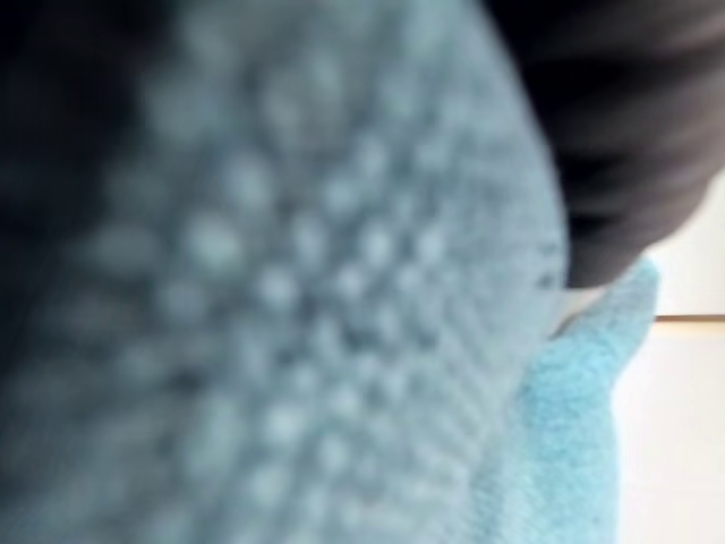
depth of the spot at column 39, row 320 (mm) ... 24
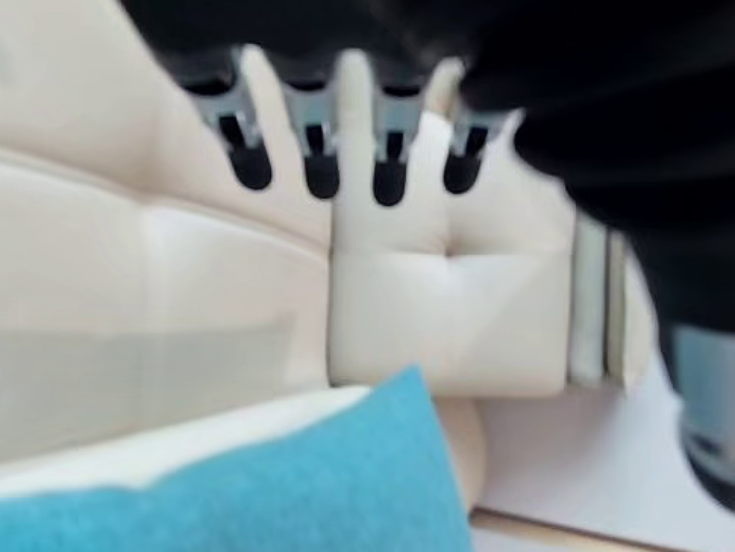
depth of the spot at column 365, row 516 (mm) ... 144
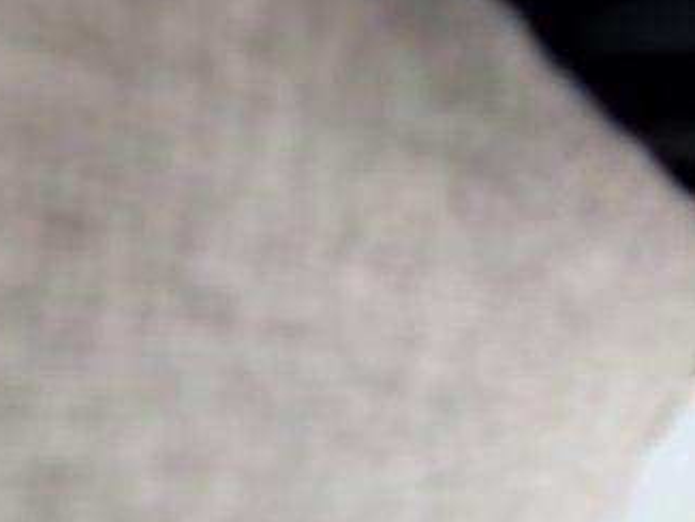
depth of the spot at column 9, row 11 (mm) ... 52
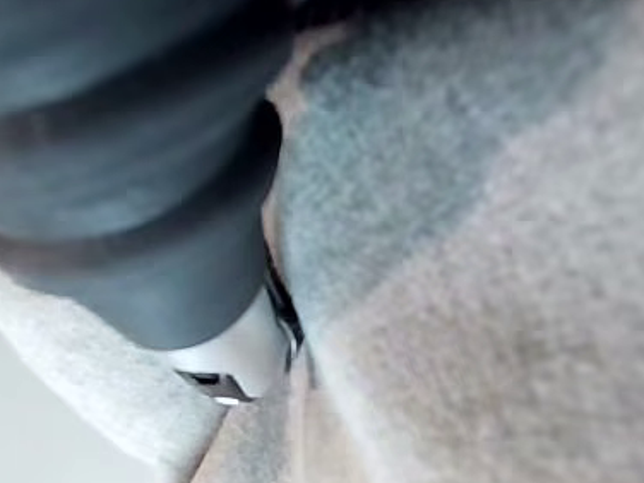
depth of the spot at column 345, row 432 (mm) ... 85
